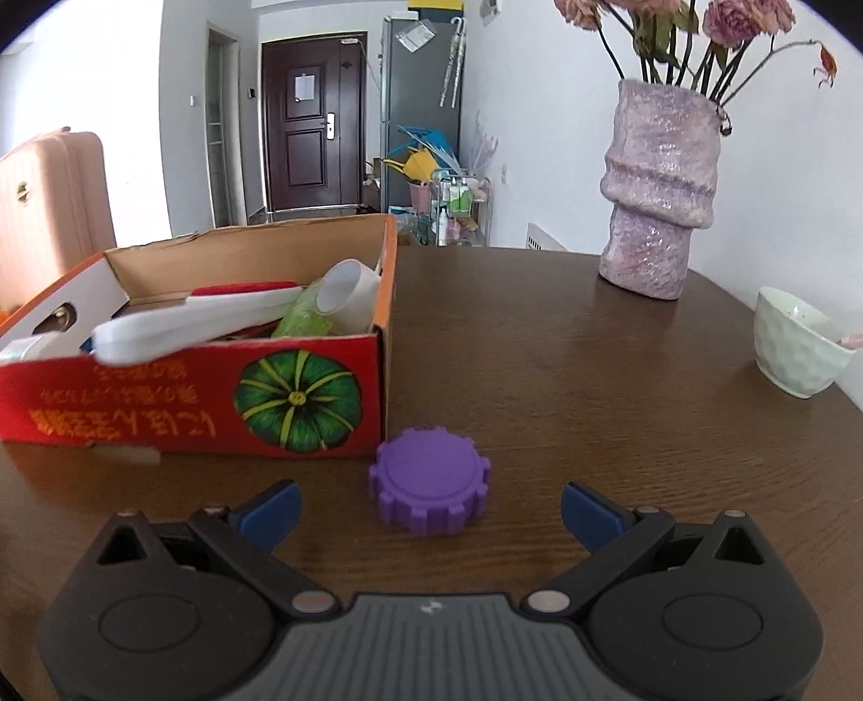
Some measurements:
> Does the purple cap near [430, 478] have a width below 2 cm?
nope
> Which side of the image would the purple cap near [430, 478] move toward on its way to the vase, the left or the right?
right
> From the camera's point of view, does the purple cap near [430, 478] need to move closer or farther to get to the vase?
farther
